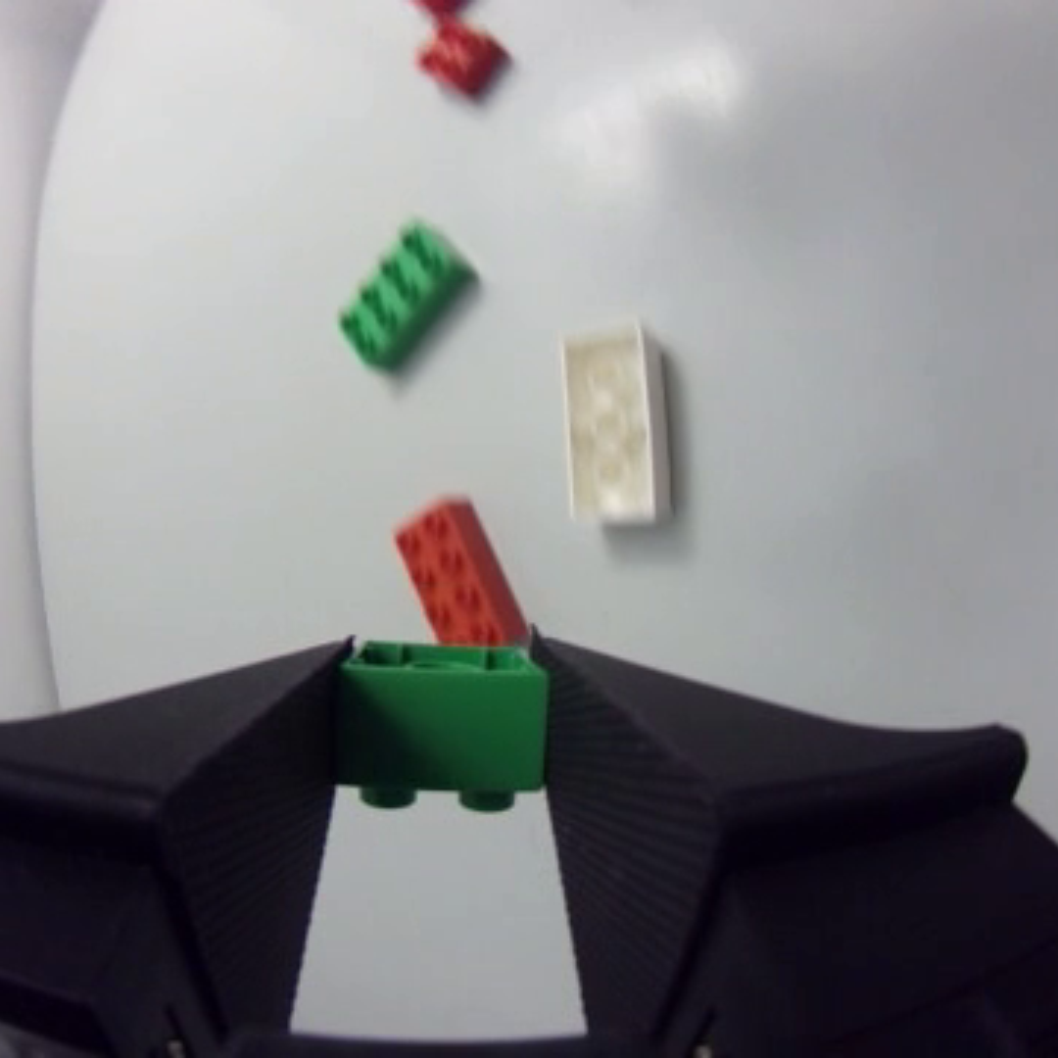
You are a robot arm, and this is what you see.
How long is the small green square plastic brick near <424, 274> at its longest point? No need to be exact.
Around 63 mm long.
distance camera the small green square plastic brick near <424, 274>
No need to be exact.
Estimated at 275 mm.
